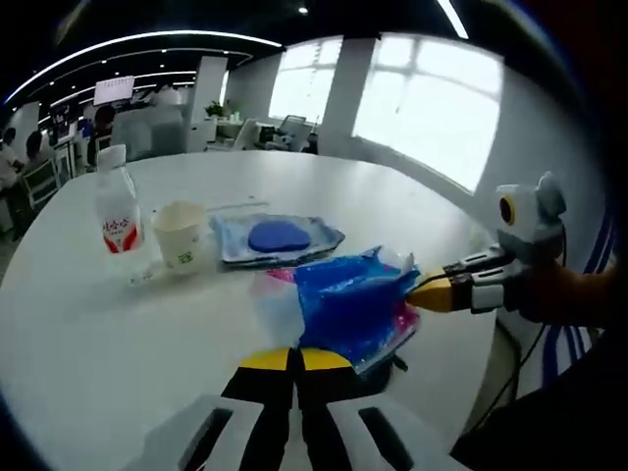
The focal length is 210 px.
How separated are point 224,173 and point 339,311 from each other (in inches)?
22.65

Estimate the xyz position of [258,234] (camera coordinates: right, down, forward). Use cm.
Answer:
(-7.7, -2.3, 33.0)

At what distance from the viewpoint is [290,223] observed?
1.236 ft

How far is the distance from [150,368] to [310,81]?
3.902 m

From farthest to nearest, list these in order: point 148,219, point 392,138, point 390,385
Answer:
point 392,138 → point 148,219 → point 390,385

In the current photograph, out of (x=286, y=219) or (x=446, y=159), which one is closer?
(x=286, y=219)

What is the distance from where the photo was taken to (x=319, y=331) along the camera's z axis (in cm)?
11.7

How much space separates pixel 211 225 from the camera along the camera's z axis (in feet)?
1.150

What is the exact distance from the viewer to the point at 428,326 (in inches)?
9.86

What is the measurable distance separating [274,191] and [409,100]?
2.354 meters

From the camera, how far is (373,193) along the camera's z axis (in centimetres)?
62.4

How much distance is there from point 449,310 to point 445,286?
0.071ft

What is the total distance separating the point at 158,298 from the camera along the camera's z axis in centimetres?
21.3

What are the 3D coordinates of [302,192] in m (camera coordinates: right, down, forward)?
(-0.009, -0.140, 0.516)

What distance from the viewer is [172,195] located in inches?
16.46

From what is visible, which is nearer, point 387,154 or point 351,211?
point 351,211

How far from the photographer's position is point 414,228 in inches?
19.43

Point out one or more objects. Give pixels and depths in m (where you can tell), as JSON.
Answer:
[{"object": "pack", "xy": [345, 309], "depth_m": 0.124}, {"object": "round white table", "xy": [118, 334]}]
